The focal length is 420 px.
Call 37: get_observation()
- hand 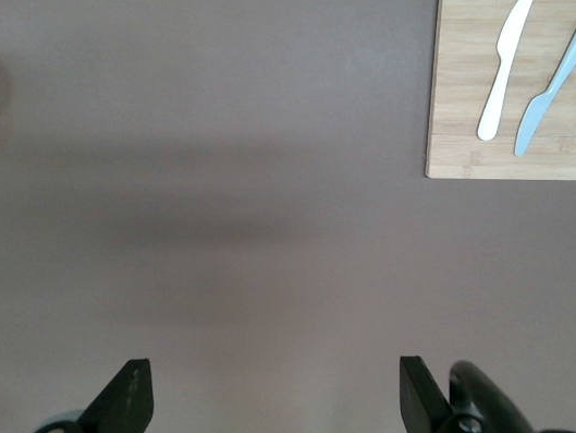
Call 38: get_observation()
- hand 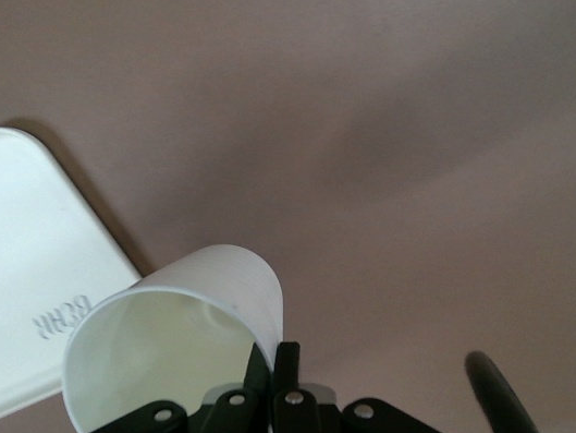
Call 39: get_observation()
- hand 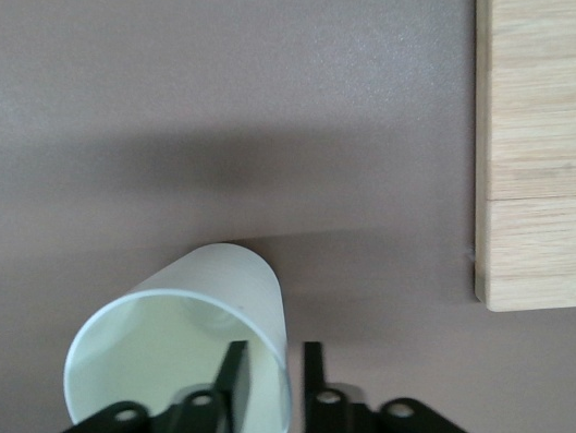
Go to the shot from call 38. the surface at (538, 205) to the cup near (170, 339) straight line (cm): 28
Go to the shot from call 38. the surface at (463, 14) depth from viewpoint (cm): 27
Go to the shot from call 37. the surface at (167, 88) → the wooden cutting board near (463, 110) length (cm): 37
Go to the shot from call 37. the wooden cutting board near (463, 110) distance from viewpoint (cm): 50
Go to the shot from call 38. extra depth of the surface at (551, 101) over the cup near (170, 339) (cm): 8
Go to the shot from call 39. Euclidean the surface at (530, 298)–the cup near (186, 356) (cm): 17
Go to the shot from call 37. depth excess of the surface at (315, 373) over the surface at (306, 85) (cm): 11
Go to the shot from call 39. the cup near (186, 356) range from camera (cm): 20
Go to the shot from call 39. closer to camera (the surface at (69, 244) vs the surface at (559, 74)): surface at (559, 74)
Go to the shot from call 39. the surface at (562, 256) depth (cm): 19
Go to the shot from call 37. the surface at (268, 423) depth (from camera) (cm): 65
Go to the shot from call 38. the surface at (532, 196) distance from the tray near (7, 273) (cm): 43
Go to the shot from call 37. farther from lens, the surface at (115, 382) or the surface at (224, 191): surface at (224, 191)
